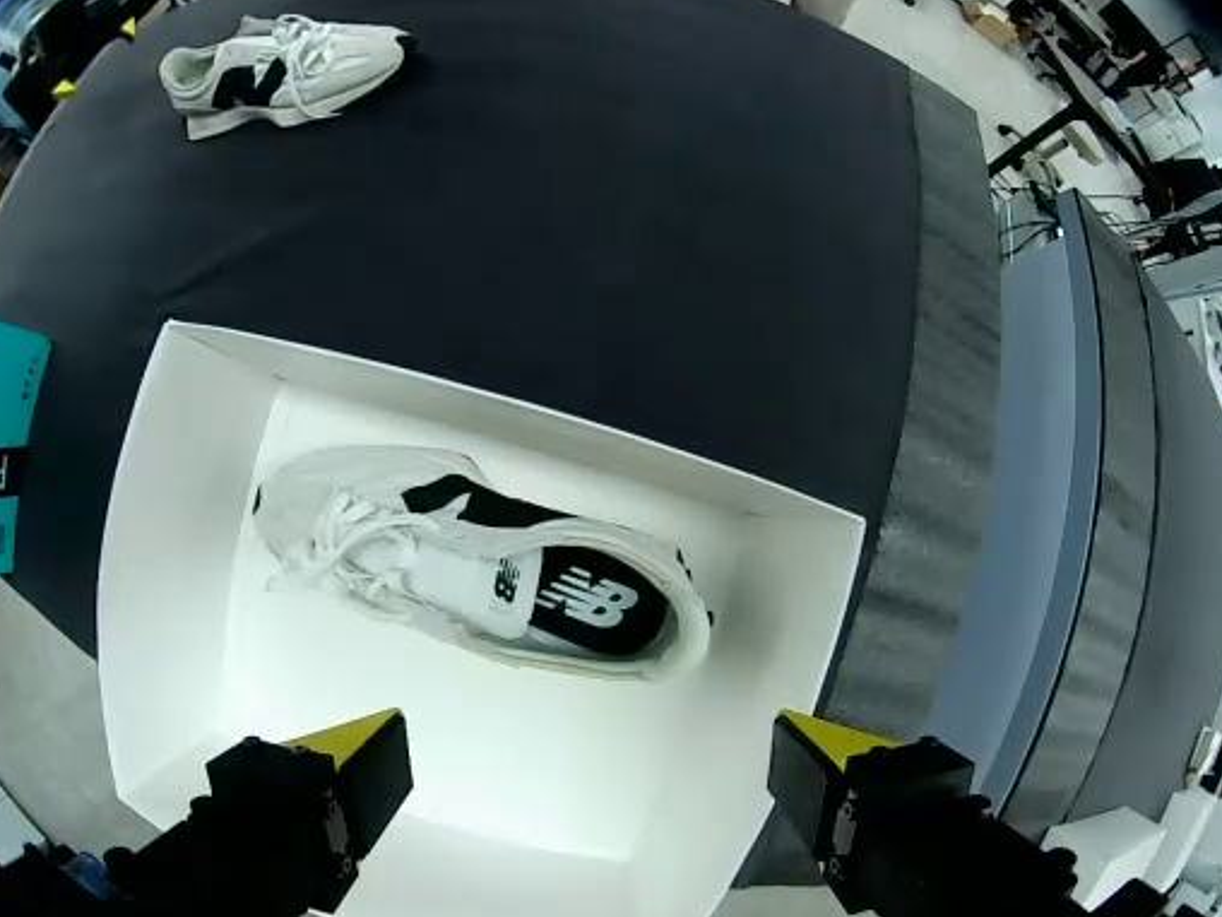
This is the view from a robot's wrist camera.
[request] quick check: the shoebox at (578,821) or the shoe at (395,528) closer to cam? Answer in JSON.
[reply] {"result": "shoe"}
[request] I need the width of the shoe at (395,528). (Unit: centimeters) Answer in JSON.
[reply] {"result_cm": 8.3}
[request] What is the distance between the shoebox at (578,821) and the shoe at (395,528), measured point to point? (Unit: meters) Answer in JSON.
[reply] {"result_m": 0.264}
